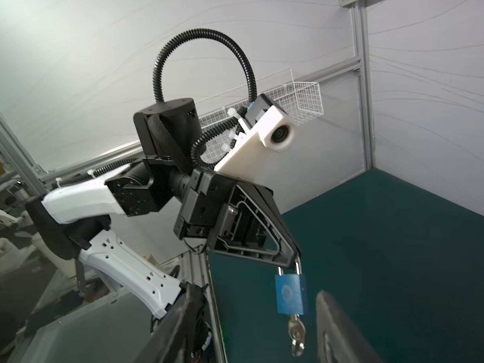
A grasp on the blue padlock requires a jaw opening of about 22 mm.
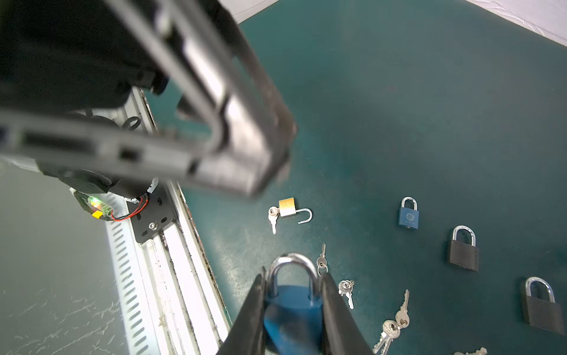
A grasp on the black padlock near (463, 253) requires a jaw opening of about 34 mm.
